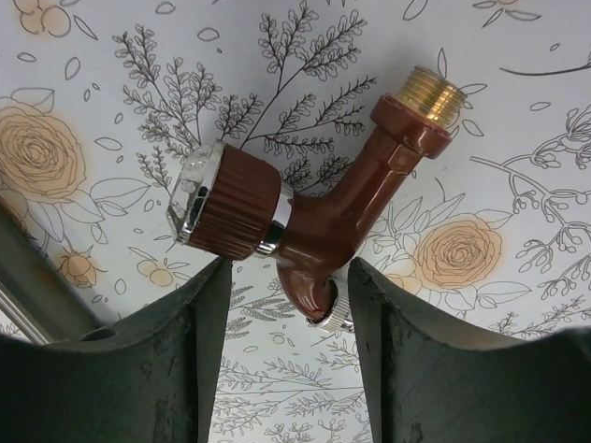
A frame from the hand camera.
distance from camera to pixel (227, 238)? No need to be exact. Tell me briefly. Looks like 13cm.
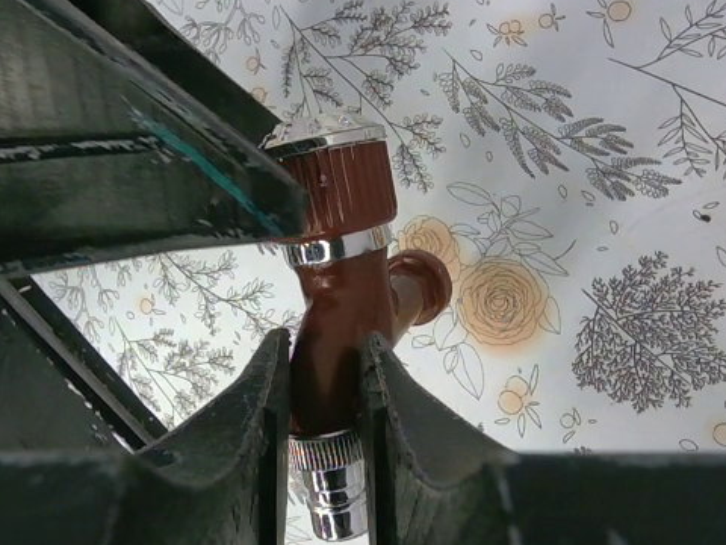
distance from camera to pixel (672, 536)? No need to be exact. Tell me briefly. Looks like 3cm.
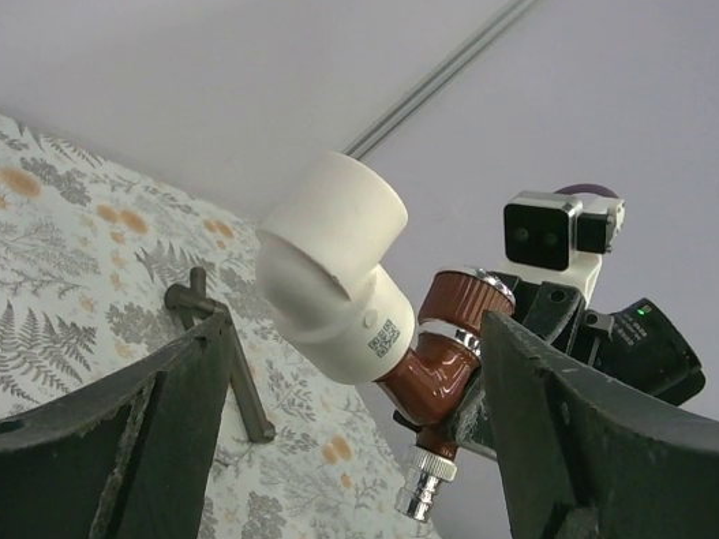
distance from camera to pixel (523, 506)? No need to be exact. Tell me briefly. Looks like 11cm.
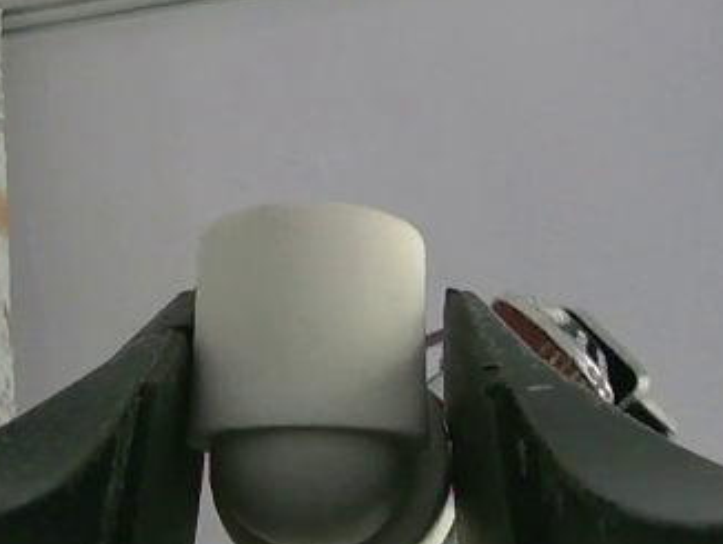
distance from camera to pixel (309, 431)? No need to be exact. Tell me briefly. Looks like 12cm.
